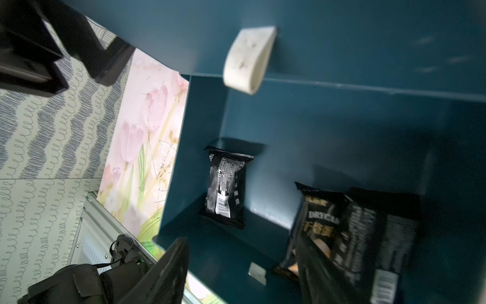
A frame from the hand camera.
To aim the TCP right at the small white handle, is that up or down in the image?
Go up.
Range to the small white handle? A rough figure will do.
Looks like 61 mm.
